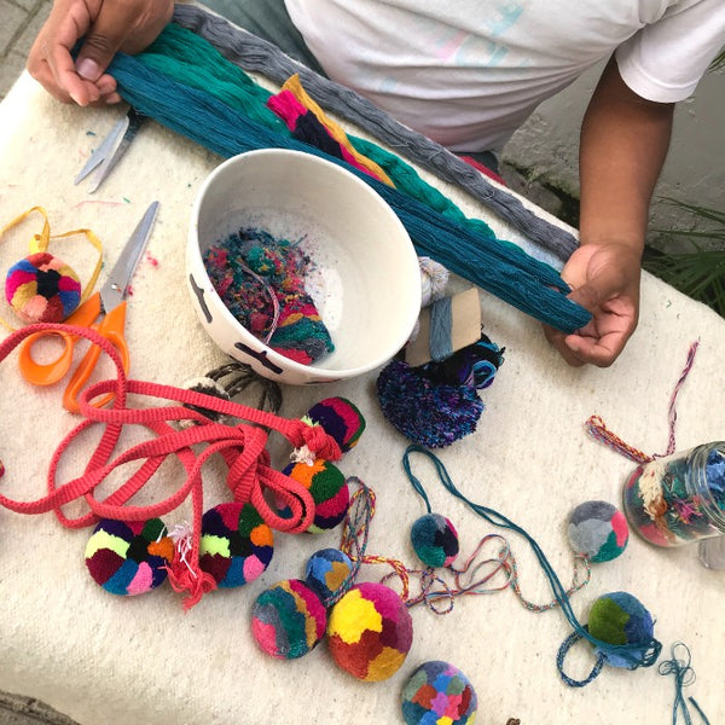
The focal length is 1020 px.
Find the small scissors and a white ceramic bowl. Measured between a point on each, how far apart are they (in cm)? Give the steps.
Small scissors: at (87, 318), depth ~ 80.3 cm
White ceramic bowl: at (334, 248), depth ~ 87.5 cm
Difference in the image plane ~ 20.2 cm
Depth difference = 87.5 - 80.3 = 7.2 cm
Straight-line distance = sqrt(difference in the image plane**2 + depth difference**2) = sqrt(20.2**2 + 7.2**2) = 21.4 cm
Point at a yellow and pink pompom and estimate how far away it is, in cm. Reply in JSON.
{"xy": [370, 632], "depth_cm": 76.5}
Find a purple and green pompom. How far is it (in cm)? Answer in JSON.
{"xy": [235, 544], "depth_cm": 75.1}
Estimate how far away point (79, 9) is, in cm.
84.8
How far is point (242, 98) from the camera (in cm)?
89.9
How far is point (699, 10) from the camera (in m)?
1.006
